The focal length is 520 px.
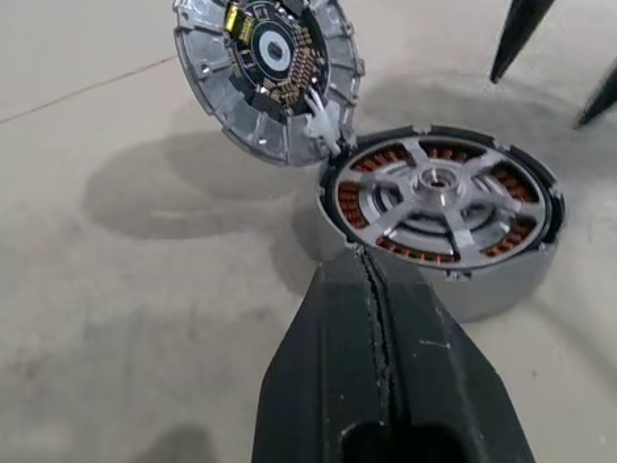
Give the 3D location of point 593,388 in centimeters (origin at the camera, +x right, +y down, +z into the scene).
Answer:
(9.2, 5.1, 16.5)

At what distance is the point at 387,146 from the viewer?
0.217 meters

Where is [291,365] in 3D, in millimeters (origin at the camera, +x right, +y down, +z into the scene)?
(-2, 18, 68)

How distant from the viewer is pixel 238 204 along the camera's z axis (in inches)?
9.46

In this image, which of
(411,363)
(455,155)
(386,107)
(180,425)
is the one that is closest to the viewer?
(411,363)

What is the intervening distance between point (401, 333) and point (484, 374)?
12 mm

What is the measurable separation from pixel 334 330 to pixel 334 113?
154 mm

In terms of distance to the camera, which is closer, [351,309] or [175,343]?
[351,309]

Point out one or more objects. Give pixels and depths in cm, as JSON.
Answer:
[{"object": "lid", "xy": [265, 49], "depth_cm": 18.8}]

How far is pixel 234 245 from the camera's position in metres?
0.221

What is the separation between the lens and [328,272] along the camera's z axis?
84mm

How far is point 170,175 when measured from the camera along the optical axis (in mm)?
258

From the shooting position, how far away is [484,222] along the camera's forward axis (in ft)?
0.612

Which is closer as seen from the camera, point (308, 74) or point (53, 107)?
point (308, 74)

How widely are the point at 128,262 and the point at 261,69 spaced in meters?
0.096

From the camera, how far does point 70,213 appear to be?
23.9cm

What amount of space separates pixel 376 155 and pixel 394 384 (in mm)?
161

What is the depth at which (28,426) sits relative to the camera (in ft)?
0.516
